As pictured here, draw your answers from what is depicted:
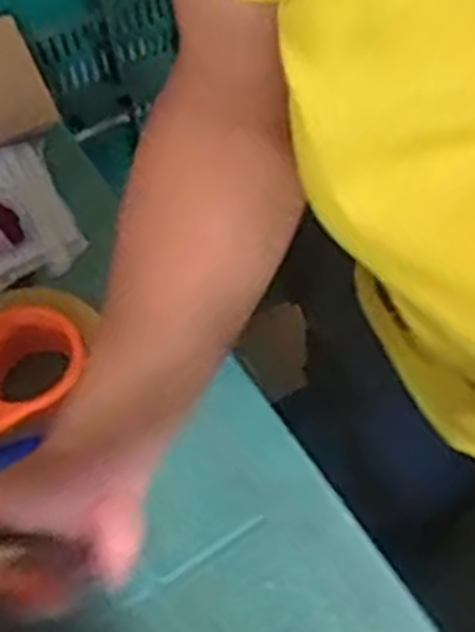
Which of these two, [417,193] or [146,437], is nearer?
[417,193]

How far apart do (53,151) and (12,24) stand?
11.6 cm

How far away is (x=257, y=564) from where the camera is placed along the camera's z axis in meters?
0.56

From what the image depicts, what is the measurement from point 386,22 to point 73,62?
0.67 meters

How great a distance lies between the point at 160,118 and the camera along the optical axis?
442mm

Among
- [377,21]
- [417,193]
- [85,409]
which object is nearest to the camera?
[377,21]

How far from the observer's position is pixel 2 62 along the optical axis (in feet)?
2.51

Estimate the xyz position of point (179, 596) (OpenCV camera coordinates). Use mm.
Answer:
(-38, 183, 560)

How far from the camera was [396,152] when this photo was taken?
27.8 cm

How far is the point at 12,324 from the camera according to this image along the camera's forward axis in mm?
600

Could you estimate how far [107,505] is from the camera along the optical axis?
0.45 meters

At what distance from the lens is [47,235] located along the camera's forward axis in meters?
0.69

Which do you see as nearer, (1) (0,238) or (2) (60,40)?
(1) (0,238)

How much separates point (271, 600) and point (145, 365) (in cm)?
20.4

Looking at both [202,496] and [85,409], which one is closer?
[85,409]

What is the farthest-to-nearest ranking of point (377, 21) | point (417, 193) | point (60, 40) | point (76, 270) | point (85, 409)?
point (60, 40) > point (76, 270) > point (85, 409) > point (417, 193) > point (377, 21)

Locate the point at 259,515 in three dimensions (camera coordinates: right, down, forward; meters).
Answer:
(0.015, 0.134, 0.579)

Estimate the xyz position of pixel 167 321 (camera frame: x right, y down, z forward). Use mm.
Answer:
(-35, 4, 443)

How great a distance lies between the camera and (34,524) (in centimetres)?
43.5

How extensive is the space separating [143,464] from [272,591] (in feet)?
0.52

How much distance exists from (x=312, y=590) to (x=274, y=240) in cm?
23.8

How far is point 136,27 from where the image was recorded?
0.87 meters

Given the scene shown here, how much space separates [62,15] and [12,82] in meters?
0.10
